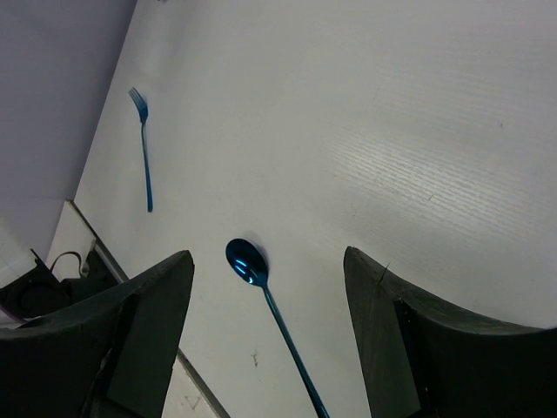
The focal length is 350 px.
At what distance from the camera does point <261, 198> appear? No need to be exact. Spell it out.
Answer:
three hundred fifty-nine millimetres
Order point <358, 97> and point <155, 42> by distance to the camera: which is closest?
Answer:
point <358, 97>
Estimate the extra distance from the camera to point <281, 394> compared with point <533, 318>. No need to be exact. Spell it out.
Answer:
one hundred thirteen millimetres
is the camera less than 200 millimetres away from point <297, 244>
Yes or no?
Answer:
no
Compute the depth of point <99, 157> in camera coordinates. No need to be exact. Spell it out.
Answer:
six hundred forty-eight millimetres
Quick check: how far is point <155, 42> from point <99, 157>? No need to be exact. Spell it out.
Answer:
two hundred thirty-nine millimetres
